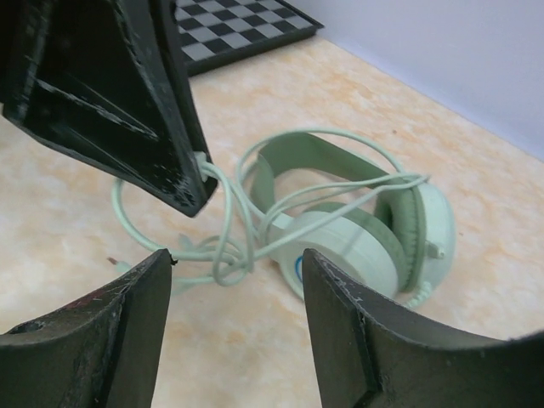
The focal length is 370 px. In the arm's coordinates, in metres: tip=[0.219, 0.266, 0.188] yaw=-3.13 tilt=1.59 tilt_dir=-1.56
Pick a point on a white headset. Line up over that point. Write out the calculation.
White headset: at (390, 246)
Spot straight below the gripper: (209, 384)
Offset right in the image ≈ 0.121 m
Offset up in the image ≈ 0.071 m
Image right, in the arm's axes = (cos(yaw), sin(yaw)) = (cos(-3.13), sin(-3.13)) = (-1.000, -0.012)
Image up, in the arm's axes = (-sin(yaw), cos(yaw)) = (0.012, -1.000)
Move = offset right · image right + offset up · image up = 0.121 · (-1.000, -0.012) + 0.071 · (0.012, -1.000) = (-0.120, -0.072) m
New position = tip + move = (0.219, 0.266) + (-0.120, -0.072) = (0.099, 0.194) m
Distance to move = √((-0.120)² + (-0.072)²) = 0.140 m
Already lined up (within 0.02 m)? 0.140 ≥ 0.02, so no
